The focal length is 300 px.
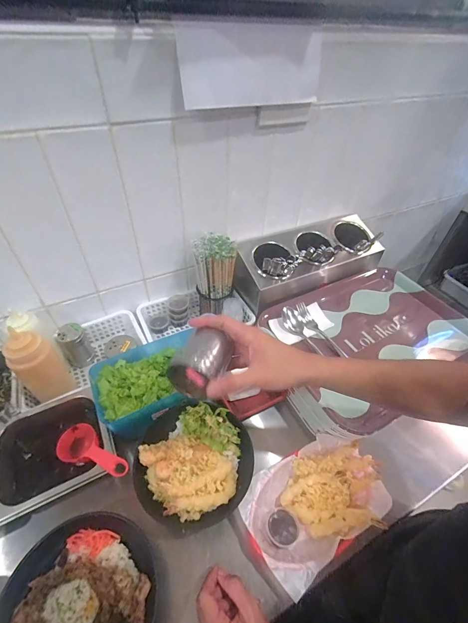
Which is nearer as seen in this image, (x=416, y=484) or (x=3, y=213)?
(x=3, y=213)

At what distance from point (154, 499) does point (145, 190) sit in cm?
51.7

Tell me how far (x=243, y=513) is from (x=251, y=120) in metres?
0.660

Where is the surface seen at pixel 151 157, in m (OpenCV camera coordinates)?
(-0.142, -0.265, 0.512)

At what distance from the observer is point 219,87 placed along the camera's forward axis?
0.665 meters

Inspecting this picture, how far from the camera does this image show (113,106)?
443mm

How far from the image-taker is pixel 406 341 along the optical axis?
2.090 ft

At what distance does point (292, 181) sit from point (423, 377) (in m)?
0.559

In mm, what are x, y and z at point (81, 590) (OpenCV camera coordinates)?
(-186, 339, 360)

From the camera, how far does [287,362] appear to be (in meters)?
0.354

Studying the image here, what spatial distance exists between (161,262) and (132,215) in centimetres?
12.7

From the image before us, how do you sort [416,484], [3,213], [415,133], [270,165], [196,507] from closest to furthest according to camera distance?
1. [196,507]
2. [3,213]
3. [416,484]
4. [270,165]
5. [415,133]

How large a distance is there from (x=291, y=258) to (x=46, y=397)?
0.549 m

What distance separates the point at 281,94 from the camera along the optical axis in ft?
2.111

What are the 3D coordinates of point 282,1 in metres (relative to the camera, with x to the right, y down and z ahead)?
(0.077, -0.495, 0.473)

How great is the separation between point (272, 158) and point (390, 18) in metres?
0.306

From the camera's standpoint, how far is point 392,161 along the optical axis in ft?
2.941

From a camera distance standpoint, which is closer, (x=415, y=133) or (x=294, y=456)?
(x=294, y=456)

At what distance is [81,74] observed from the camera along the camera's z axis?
1.334ft

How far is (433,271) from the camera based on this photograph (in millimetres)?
1290

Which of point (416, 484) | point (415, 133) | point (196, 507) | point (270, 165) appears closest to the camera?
point (196, 507)

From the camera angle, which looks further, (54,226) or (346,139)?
(346,139)

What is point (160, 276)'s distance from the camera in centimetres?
68.6
